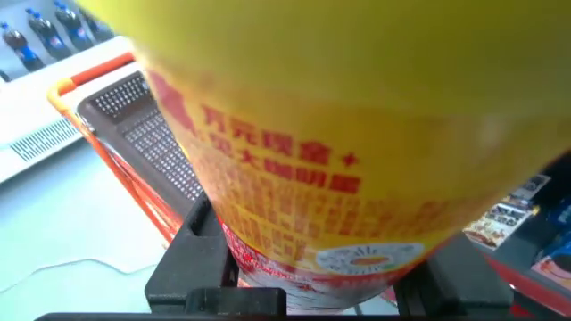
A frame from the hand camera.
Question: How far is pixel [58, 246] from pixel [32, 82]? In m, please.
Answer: Around 0.778 m

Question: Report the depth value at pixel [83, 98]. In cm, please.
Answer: Around 58.6 cm

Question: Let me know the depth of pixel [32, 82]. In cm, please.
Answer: Around 136.4 cm

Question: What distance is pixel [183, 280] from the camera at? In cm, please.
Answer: Around 7.3 cm

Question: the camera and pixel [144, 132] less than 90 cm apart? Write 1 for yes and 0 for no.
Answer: 1

